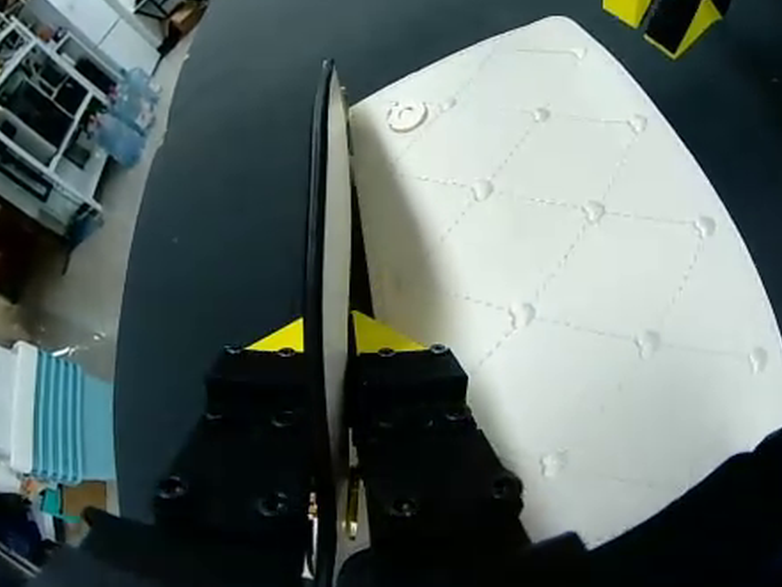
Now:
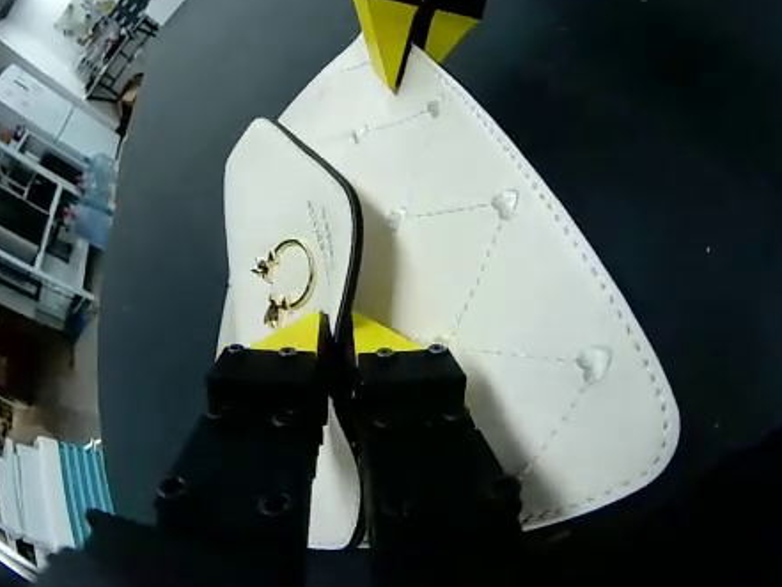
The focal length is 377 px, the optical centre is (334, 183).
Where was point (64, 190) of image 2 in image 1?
[94, 98]
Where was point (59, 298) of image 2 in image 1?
[66, 203]
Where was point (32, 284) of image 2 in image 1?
[43, 185]
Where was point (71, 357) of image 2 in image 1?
[66, 263]
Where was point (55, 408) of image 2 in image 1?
[38, 311]
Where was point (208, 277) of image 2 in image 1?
[300, 232]
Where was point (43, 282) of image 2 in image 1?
[54, 185]
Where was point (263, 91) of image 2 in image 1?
[383, 45]
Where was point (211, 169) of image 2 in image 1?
[310, 112]
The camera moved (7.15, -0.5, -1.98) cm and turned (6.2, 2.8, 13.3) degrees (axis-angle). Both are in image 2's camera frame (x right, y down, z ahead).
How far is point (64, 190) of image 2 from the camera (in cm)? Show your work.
In image 1: (94, 98)
Lens distortion: too large to triangulate
Estimated depth ≈ 335.4 cm
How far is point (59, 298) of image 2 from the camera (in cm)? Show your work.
In image 1: (66, 203)
Lens distortion: too large to triangulate
Estimated depth ≈ 273.3 cm
